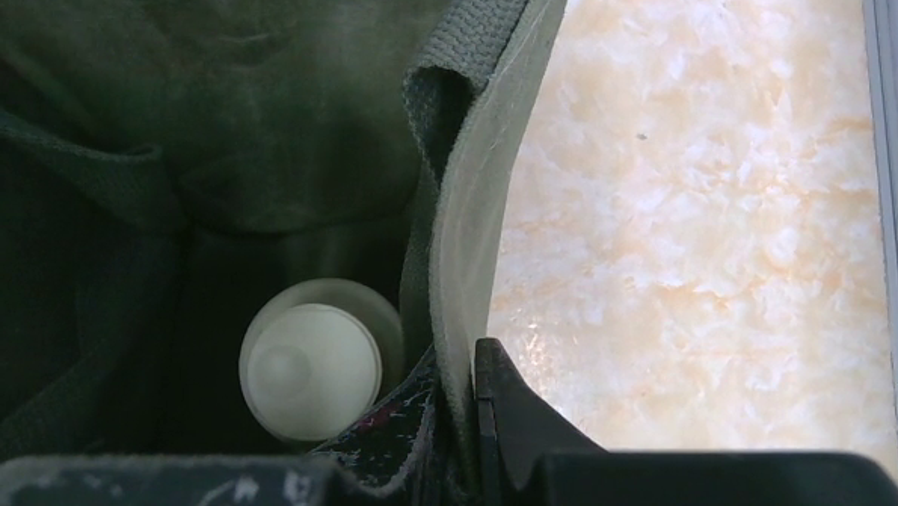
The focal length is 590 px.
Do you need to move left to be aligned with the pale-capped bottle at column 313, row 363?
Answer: Yes.
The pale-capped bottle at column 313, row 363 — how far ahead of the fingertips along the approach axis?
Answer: About 2.2 centimeters.
